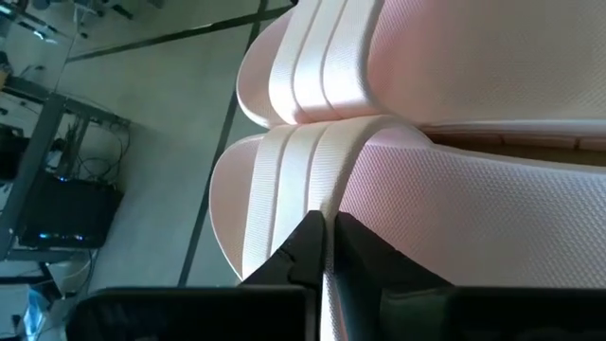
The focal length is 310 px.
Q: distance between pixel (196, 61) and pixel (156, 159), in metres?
0.782 m
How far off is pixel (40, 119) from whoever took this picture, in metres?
2.039 m
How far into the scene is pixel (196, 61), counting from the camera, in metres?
2.254 m
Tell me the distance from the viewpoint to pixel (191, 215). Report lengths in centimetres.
187.6 cm
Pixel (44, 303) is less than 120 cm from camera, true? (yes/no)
no
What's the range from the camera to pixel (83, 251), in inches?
98.6 in
